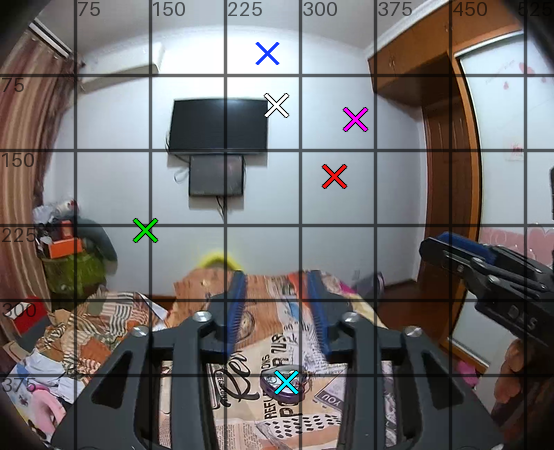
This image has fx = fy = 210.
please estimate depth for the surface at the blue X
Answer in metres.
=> approx. 1.43 metres
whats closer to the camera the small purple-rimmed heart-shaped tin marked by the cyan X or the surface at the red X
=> the small purple-rimmed heart-shaped tin marked by the cyan X
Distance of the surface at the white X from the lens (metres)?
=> approx. 1.52 metres
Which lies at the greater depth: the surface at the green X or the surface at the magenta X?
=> the surface at the magenta X
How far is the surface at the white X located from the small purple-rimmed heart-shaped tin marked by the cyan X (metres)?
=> approx. 1.73 metres
